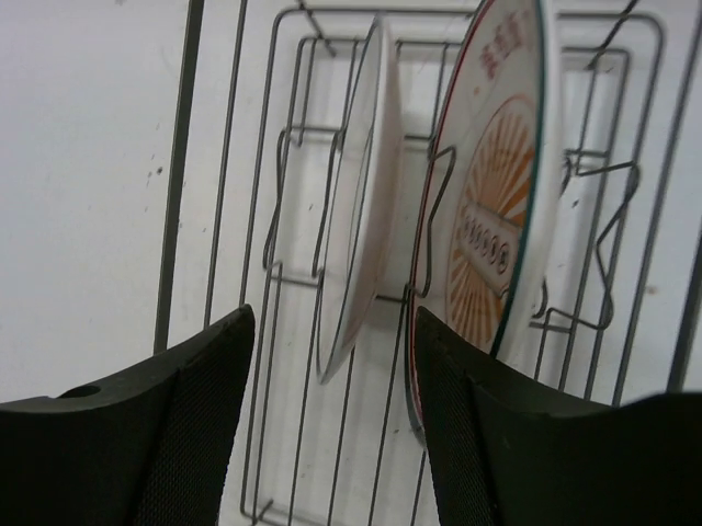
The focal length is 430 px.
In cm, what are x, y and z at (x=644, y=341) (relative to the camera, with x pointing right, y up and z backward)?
(18.9, -4.6, -27.5)

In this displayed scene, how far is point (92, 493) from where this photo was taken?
0.200 ft

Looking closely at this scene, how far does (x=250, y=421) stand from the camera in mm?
352

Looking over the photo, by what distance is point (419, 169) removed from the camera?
1.002 ft

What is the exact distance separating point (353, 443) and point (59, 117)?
387mm

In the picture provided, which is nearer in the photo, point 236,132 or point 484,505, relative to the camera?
point 484,505

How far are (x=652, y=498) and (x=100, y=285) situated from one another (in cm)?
43.0

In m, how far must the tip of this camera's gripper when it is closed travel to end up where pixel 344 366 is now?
0.19

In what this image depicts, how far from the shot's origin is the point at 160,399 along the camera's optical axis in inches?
3.04

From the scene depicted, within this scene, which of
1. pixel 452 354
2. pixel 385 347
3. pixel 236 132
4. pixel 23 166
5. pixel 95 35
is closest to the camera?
pixel 452 354

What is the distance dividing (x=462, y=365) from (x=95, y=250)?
388mm

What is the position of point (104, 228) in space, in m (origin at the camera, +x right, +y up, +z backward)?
(-0.221, 0.037, -0.381)

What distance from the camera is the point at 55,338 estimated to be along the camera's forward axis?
40.2cm

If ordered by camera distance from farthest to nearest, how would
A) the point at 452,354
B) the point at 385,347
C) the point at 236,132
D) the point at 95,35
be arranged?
the point at 95,35 → the point at 236,132 → the point at 385,347 → the point at 452,354

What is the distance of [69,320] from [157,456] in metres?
0.39

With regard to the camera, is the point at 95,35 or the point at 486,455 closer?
the point at 486,455

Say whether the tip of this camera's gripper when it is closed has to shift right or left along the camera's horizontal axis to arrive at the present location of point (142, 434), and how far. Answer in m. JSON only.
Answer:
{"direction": "left", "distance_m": 0.028}

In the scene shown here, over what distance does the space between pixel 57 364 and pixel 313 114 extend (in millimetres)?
333

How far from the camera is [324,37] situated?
1.041 feet

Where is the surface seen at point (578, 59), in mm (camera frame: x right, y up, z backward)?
(147, 136, -275)

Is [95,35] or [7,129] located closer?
[95,35]

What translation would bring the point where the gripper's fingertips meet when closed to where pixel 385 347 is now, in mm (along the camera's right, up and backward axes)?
(32, -42, -170)

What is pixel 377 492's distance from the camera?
32.9 cm

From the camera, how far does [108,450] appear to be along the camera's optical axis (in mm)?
60

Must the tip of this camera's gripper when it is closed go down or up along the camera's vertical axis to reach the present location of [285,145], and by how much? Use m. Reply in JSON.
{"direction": "up", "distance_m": 0.113}

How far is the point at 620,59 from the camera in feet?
0.88

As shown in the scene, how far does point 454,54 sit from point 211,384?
0.918ft
